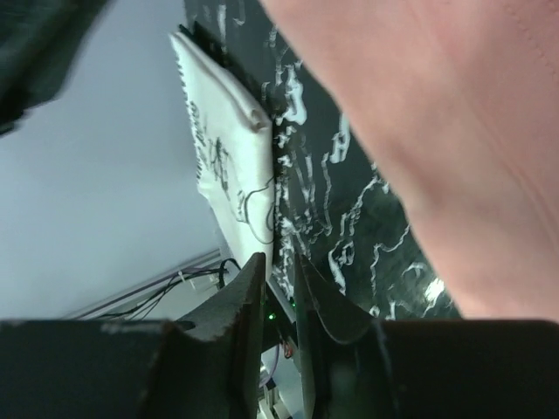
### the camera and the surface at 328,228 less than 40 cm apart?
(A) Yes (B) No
A

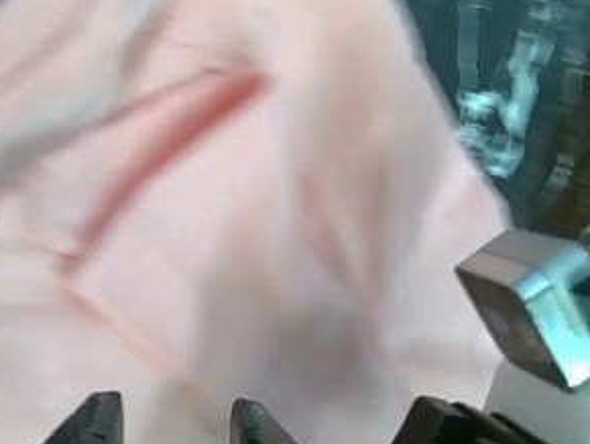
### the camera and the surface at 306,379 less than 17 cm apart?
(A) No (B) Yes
A

